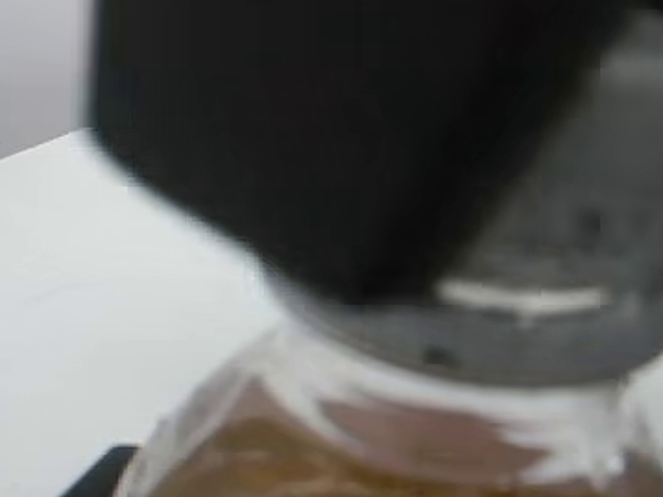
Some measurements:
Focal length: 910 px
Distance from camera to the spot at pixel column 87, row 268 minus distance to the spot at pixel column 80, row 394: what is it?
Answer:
That's about 10.0 cm.
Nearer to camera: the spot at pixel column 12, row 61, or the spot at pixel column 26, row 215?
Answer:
Closer: the spot at pixel column 26, row 215
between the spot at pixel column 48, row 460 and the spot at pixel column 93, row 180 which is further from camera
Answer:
That's the spot at pixel column 93, row 180.
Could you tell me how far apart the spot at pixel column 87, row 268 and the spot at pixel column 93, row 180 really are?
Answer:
About 12.2 cm.
